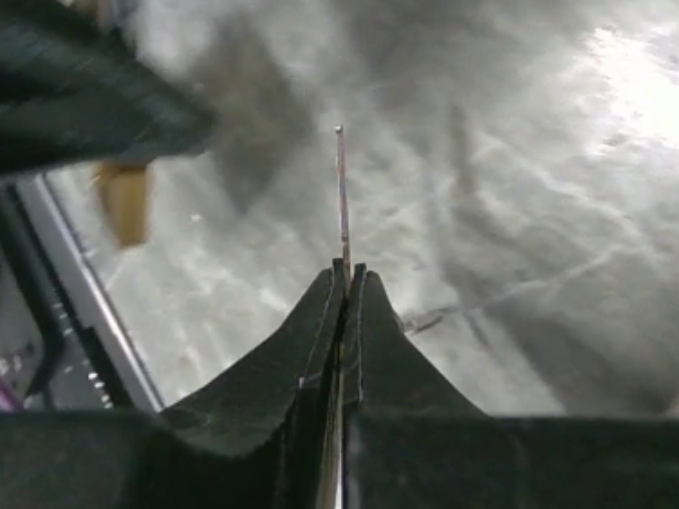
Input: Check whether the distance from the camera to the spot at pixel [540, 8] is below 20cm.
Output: yes
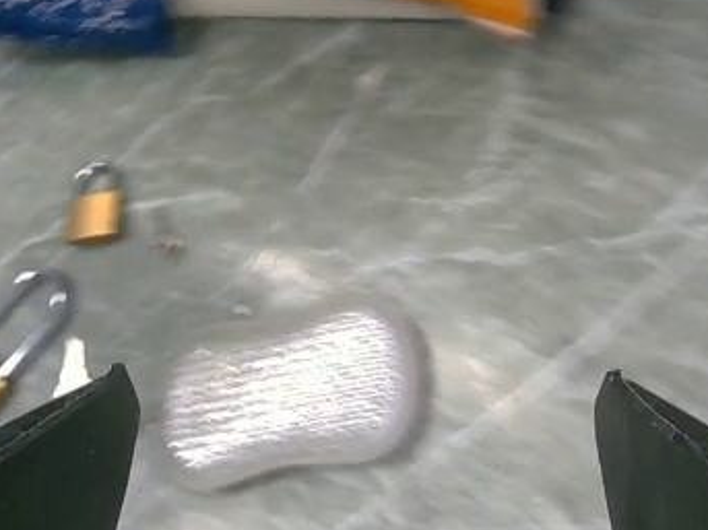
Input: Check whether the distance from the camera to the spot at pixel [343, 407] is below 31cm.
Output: no
